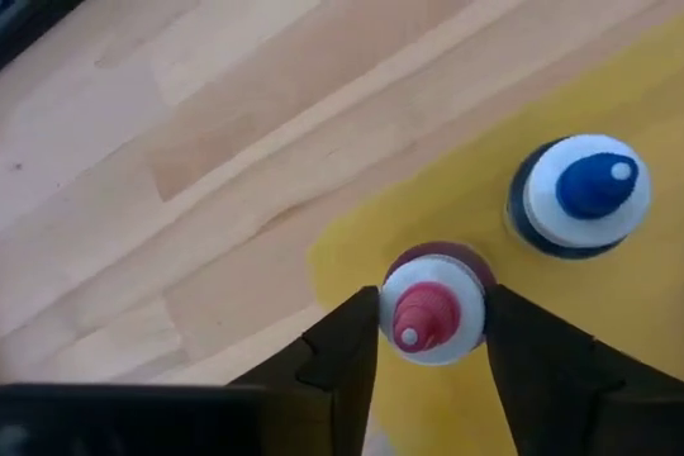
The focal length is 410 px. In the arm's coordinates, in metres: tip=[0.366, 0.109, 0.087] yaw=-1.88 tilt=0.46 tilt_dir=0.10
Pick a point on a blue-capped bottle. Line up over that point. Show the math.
Blue-capped bottle: at (578, 198)
Spot straight below the gripper: (419, 303)
Error right in the picture ≈ 0.038 m
Error up in the picture ≈ 0.026 m
Picture right, in the arm's axes = (cos(yaw), sin(yaw)) = (cos(-1.88), sin(-1.88)) = (-0.304, -0.953)
Picture up, in the arm's axes = (-sin(yaw), cos(yaw)) = (0.953, -0.304)
Move = error right × picture right + error up × picture up = 0.038 × (-0.304, -0.953) + 0.026 × (0.953, -0.304) = (0.013, -0.044) m
New position = tip + move = (0.366, 0.109) + (0.013, -0.044) = (0.379, 0.065) m
Distance to move = √(0.013² + (-0.044)²) = 0.046 m
Lined up before the move (within 0.02 m)? 0.046 ≥ 0.02, so no
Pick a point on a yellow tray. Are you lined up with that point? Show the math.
Yellow tray: at (683, 96)
Spot straight below the gripper: (419, 303)
Error right in the picture ≈ 0.110 m
Error up in the picture ≈ 0.085 m
Picture right, in the arm's axes = (cos(yaw), sin(yaw)) = (cos(-1.88), sin(-1.88)) = (-0.304, -0.953)
Picture up, in the arm's axes = (-sin(yaw), cos(yaw)) = (0.953, -0.304)
Move = error right × picture right + error up × picture up = 0.110 × (-0.304, -0.953) + 0.085 × (0.953, -0.304) = (0.048, -0.131) m
New position = tip + move = (0.366, 0.109) + (0.048, -0.131) = (0.414, -0.022) m
Distance to move = √(0.048² + (-0.131)²) = 0.140 m
Lined up (within 0.02 m)? 0.140 ≥ 0.02, so no
